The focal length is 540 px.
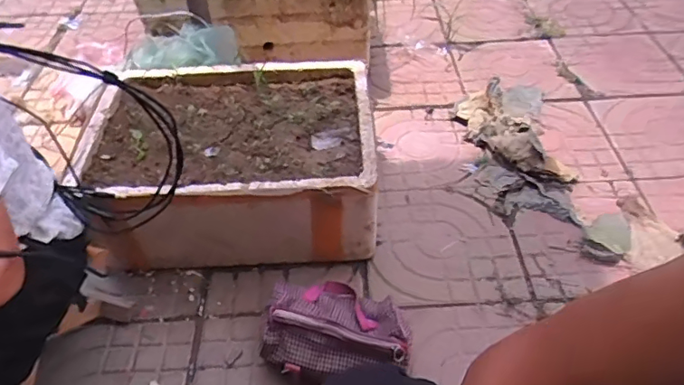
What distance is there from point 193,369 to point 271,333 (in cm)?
18.9

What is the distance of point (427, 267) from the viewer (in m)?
1.026

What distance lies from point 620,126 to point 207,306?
0.999 m

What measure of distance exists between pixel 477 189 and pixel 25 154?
84.6 cm

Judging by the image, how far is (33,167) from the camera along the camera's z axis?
2.354 feet

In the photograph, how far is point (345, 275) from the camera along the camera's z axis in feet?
3.408

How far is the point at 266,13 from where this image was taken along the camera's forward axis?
4.187 feet

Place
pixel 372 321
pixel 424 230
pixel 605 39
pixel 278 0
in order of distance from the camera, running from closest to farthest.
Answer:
1. pixel 372 321
2. pixel 424 230
3. pixel 278 0
4. pixel 605 39

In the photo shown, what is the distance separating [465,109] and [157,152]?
2.399 ft

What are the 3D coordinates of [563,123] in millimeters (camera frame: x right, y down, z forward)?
(520, -163, 1261)

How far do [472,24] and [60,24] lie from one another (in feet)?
4.271

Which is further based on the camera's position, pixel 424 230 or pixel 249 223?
pixel 424 230

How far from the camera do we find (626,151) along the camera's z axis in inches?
47.21

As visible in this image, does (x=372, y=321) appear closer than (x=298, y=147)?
Yes

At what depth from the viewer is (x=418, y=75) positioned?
4.726 ft

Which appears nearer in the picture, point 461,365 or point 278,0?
point 461,365

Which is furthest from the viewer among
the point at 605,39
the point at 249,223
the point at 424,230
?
the point at 605,39

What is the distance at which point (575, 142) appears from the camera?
48.03 inches

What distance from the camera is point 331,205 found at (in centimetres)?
93.6

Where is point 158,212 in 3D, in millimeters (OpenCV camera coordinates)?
(-313, 35, 913)

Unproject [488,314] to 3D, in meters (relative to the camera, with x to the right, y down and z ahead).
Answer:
(0.260, 0.216, 0.952)

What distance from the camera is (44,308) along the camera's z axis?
27.33 inches

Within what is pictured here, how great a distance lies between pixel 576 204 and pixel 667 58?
0.609m
